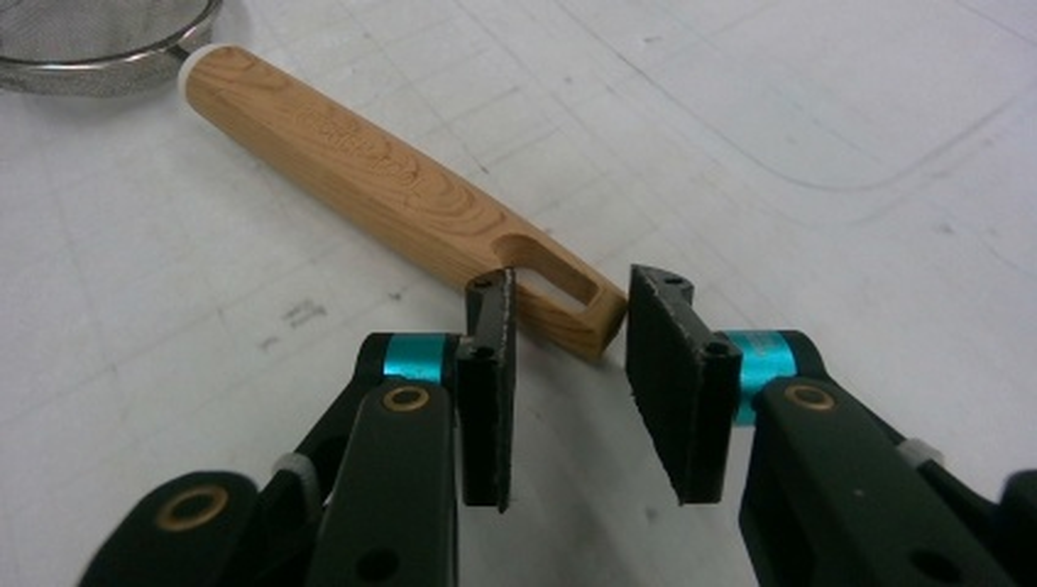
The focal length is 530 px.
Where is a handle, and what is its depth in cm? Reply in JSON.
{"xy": [434, 216], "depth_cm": 11.4}
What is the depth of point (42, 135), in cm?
14.8
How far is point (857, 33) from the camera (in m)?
0.16
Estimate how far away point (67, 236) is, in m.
0.13
